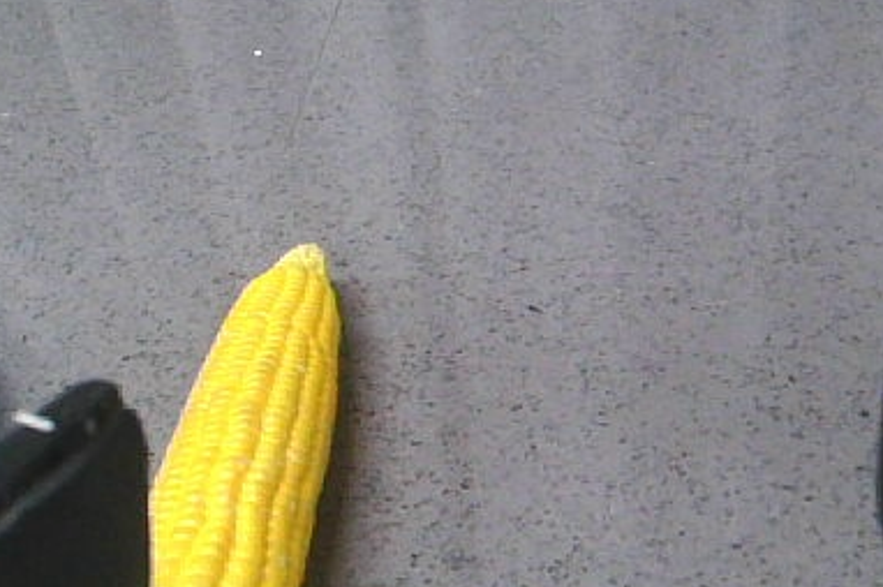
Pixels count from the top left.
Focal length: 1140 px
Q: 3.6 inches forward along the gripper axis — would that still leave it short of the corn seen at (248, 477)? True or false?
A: true
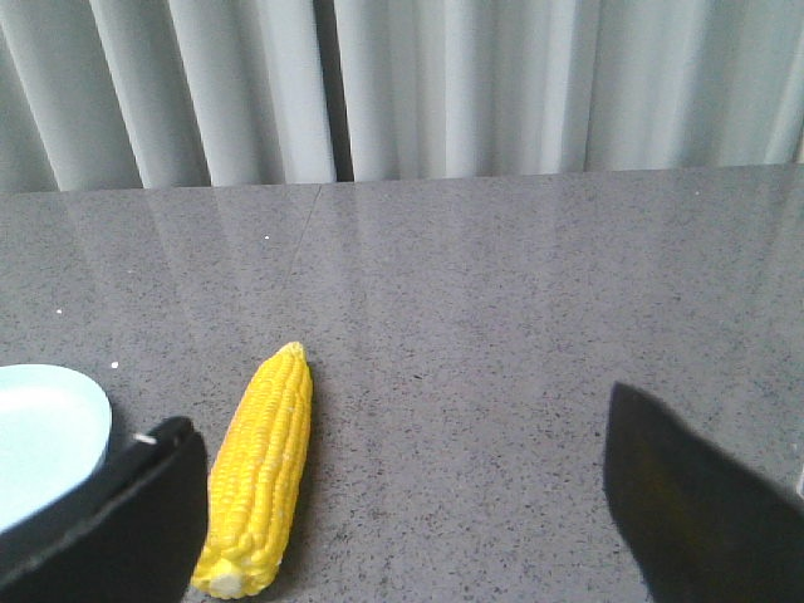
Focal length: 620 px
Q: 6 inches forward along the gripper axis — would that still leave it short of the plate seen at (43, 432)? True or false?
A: true
